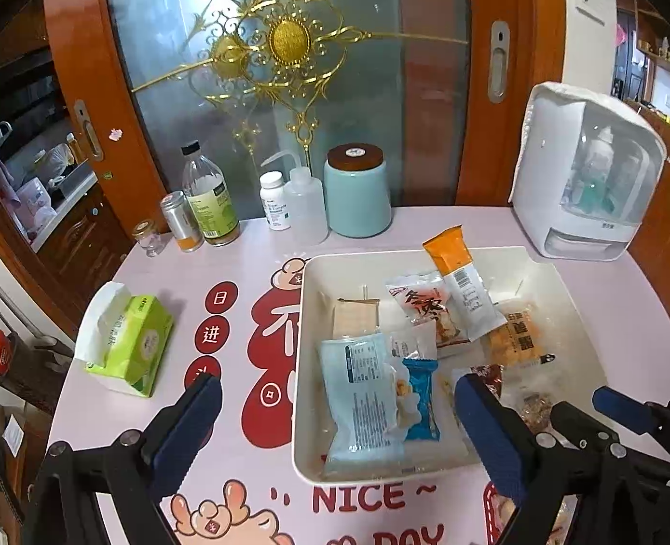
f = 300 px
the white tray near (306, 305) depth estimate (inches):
12
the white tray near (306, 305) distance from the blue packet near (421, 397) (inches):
6
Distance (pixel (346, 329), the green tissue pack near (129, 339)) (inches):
11
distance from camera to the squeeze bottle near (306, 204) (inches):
18
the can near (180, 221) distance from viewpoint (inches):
19
